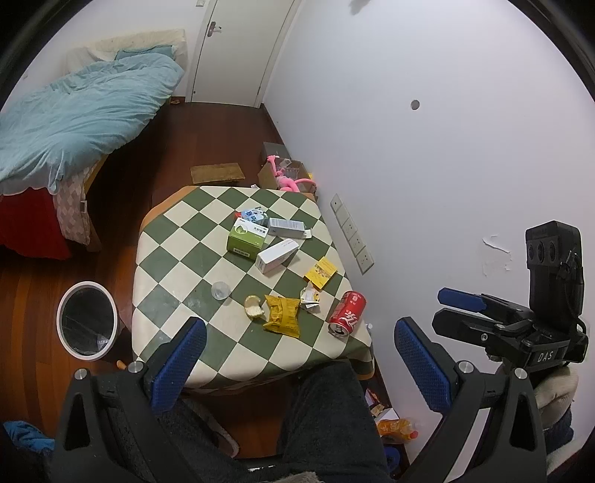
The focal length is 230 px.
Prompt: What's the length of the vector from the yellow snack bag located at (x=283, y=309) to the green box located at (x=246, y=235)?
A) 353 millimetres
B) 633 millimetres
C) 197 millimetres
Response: C

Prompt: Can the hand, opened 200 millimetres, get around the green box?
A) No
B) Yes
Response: B

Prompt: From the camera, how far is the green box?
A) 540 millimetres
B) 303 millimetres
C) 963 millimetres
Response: A

